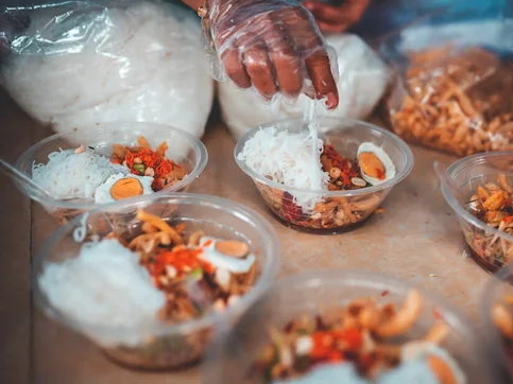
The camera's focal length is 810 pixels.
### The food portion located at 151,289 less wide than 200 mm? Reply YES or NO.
YES.

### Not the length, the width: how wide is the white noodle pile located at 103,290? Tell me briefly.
Best guess: 74 mm.

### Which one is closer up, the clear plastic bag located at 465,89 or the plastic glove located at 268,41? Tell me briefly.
Closer: the plastic glove

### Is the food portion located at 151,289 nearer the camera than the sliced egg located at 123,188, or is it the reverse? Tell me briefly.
The closer one is the food portion.

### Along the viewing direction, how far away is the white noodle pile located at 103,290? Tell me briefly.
Somewhere near 497 mm.

